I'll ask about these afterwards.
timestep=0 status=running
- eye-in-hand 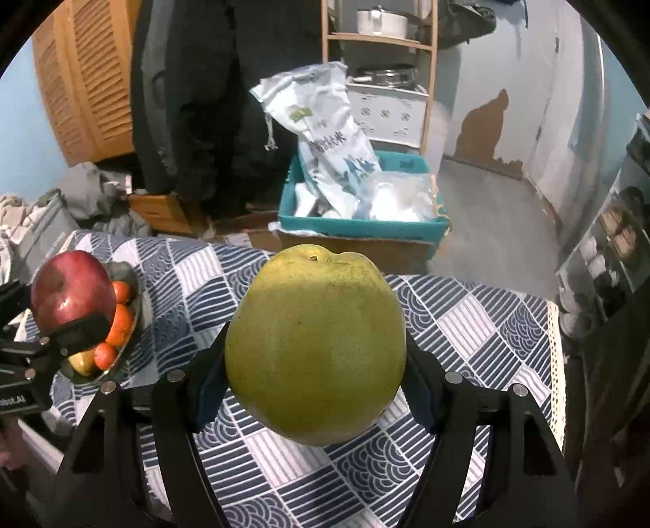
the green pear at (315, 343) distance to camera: 0.079 m
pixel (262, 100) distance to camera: 0.389 m
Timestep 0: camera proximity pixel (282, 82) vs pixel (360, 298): pixel (360, 298)
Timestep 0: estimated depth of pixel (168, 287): 0.363 m
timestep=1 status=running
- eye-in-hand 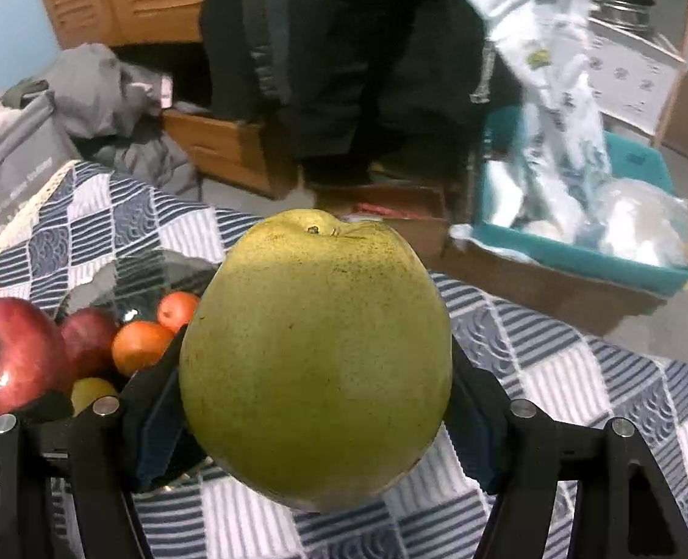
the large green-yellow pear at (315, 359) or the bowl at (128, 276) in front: the large green-yellow pear
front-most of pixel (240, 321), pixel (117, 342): pixel (240, 321)
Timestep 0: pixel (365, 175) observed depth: 0.528 m
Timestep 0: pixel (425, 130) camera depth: 0.570 m
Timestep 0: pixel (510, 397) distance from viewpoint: 0.061 m
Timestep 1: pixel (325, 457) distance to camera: 0.082 m
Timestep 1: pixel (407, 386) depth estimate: 0.087 m
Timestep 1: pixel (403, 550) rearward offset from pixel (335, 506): 0.136 m
